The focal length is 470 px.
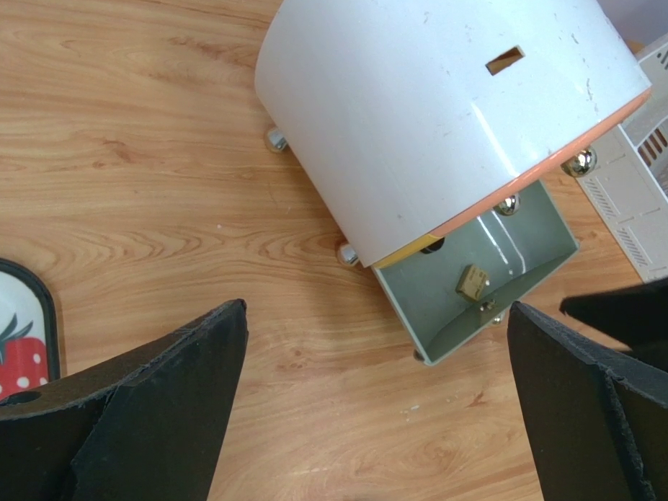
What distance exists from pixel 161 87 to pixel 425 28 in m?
0.265

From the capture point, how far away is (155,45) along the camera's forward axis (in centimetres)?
43.1

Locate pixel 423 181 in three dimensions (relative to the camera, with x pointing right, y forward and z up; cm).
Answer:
(5.1, 26.2, 3.9)

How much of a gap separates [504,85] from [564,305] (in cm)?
18.5

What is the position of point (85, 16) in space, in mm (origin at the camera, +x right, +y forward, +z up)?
(-208, 415, 197)

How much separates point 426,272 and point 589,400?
365mm

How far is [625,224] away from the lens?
581 millimetres

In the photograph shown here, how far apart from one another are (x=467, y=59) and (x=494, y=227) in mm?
263

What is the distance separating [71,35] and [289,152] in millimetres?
198

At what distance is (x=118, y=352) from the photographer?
360 millimetres

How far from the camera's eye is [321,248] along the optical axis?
441 mm

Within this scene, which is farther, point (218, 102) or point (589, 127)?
point (218, 102)

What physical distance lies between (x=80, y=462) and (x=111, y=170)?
14.27 inches

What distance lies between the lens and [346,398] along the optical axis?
413mm

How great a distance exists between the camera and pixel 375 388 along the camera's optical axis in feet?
1.394

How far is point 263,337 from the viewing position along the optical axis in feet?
1.315

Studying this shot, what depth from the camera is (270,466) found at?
0.377 m

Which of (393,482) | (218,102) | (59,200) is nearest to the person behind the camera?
(59,200)

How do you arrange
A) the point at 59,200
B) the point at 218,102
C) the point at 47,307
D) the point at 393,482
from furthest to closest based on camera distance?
the point at 218,102, the point at 393,482, the point at 59,200, the point at 47,307

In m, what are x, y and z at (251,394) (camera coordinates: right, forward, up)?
(-0.066, 0.385, -0.117)

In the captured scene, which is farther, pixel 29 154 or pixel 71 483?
pixel 29 154

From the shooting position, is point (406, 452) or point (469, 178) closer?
point (469, 178)

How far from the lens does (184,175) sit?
411 millimetres
